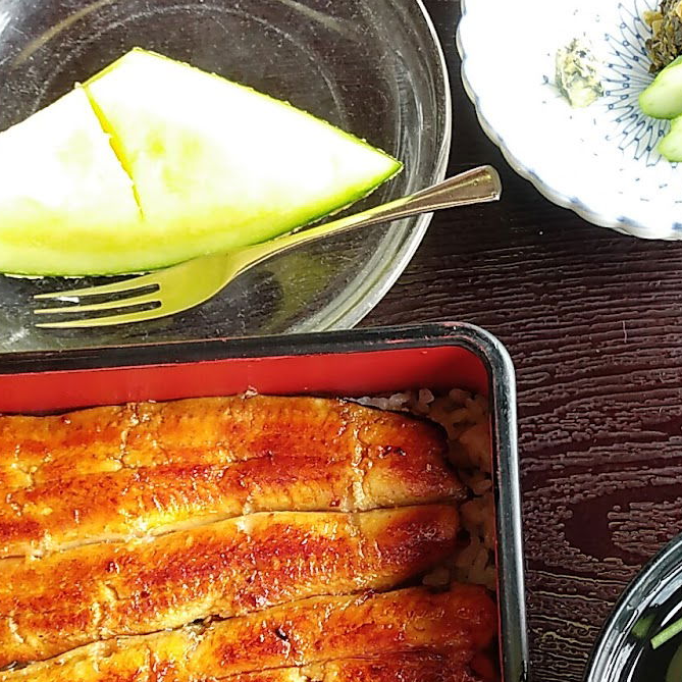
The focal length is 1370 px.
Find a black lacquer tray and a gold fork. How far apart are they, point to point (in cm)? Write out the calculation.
Black lacquer tray: pixel (597, 444), depth: about 33.0 cm
Gold fork: pixel (231, 264), depth: about 33.6 cm
Offset in the image plane: about 10.0 cm
Depth offset = 33.6 - 33.0 = 0.6 cm
Distance = sqrt(offset in the image plane^2 + depth offset^2) = sqrt(10.0^2 + 0.6^2) = 10.0 cm
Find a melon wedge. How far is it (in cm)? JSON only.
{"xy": [129, 177], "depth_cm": 33.1}
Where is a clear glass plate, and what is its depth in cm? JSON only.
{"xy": [198, 12], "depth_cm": 36.6}
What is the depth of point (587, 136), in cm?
33.9
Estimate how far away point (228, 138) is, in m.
0.33
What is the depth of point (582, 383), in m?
0.33
